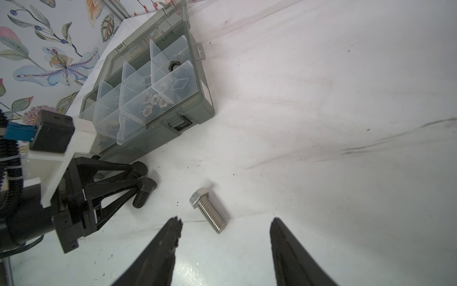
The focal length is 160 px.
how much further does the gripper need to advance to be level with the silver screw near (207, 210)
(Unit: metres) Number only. 0.068
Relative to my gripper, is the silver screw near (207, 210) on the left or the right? left
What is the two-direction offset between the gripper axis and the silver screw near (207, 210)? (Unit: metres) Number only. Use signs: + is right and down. [-0.015, 0.070]
